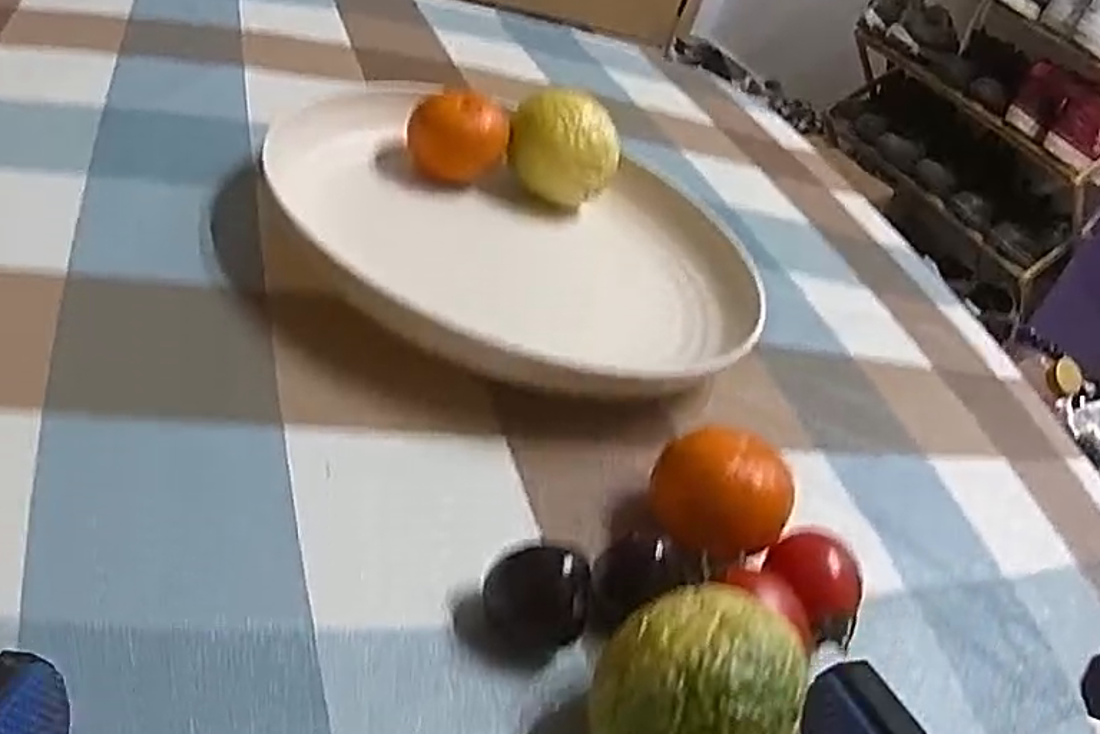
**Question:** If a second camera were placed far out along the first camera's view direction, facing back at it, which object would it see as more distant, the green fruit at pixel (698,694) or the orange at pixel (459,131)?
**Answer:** the green fruit

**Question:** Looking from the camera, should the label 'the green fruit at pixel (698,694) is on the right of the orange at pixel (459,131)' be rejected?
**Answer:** no

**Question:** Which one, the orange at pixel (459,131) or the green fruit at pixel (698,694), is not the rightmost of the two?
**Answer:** the orange

